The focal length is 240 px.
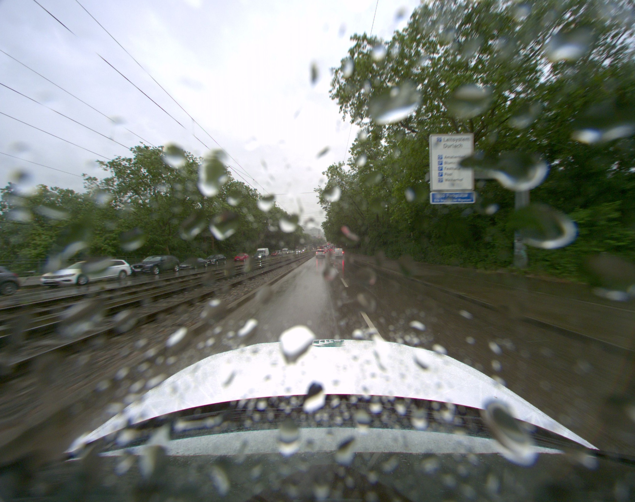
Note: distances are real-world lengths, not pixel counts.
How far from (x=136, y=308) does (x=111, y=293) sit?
4113mm

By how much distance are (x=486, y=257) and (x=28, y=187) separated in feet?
221

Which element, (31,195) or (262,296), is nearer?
(262,296)

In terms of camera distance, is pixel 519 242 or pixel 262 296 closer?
pixel 262 296

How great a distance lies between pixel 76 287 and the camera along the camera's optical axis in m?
13.7

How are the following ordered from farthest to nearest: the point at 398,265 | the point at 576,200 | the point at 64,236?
the point at 64,236
the point at 398,265
the point at 576,200

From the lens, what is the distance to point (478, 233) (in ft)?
43.8

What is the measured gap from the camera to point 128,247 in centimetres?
3162

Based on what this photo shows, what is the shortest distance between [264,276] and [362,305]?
817cm

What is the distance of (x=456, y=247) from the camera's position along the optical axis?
48.7ft

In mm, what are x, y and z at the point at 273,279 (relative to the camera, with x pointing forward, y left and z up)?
(11322, 2332, -1395)

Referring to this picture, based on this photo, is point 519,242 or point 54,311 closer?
point 54,311

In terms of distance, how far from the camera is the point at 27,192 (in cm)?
4017

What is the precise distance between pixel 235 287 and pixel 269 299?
2.66m

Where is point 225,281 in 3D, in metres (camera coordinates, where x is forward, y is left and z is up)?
(11.85, 4.79, -1.55)

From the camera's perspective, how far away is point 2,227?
142ft

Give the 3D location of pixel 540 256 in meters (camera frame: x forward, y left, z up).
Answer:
(9.73, -8.93, -0.28)

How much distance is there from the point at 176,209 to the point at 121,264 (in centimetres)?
1639

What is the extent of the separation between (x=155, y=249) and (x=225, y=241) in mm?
17983

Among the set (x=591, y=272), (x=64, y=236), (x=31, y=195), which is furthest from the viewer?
(x=31, y=195)

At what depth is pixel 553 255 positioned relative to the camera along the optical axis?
9040mm

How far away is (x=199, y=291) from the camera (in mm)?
8778

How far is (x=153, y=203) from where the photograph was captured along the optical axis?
33.4m
